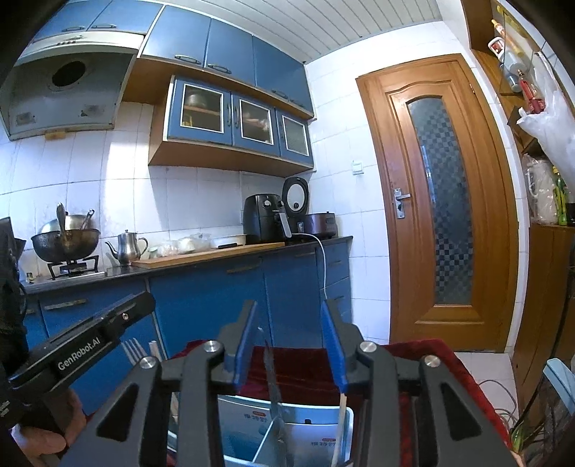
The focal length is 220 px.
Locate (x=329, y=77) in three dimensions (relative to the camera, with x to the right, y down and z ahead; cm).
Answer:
(33.1, -138.1, 134.9)

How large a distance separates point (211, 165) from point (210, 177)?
0.088 m

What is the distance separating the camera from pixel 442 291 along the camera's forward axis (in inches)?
41.84

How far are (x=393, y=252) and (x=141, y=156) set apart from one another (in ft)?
5.170

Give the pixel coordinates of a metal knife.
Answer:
[270, 363]

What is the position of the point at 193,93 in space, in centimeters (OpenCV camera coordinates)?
(-48.2, -79.6, 84.0)

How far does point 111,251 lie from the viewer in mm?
786

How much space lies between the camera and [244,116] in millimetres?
1092

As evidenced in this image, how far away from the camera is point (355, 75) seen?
1.207m

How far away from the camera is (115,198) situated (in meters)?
0.841

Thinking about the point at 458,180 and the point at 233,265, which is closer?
the point at 233,265

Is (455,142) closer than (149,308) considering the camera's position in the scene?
No

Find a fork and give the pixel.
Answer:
[132, 350]

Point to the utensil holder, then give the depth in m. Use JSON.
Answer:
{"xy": [244, 424], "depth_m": 0.155}

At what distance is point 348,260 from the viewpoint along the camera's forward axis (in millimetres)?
1478

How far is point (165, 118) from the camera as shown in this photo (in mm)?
759

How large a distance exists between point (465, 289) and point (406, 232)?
1.690 feet

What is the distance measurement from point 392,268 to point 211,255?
1.066 metres

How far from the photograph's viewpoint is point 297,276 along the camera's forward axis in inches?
41.83

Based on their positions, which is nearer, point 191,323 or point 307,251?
point 191,323
